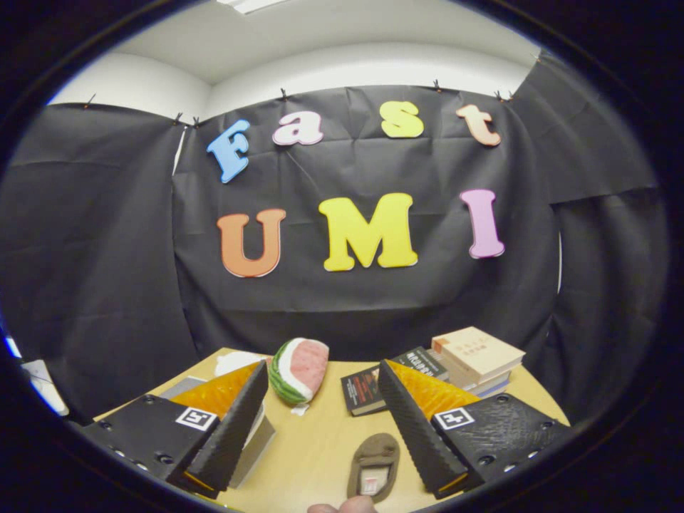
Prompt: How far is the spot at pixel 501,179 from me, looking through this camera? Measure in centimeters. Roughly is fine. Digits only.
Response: 75

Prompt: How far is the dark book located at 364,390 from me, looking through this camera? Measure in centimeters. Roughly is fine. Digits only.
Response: 49

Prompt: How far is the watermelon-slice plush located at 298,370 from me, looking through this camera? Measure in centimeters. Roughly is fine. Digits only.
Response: 52

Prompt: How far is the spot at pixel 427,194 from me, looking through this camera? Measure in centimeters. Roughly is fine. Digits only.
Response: 81

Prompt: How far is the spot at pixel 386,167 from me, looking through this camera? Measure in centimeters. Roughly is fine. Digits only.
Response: 83

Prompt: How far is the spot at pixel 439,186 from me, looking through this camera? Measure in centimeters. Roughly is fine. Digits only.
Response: 80

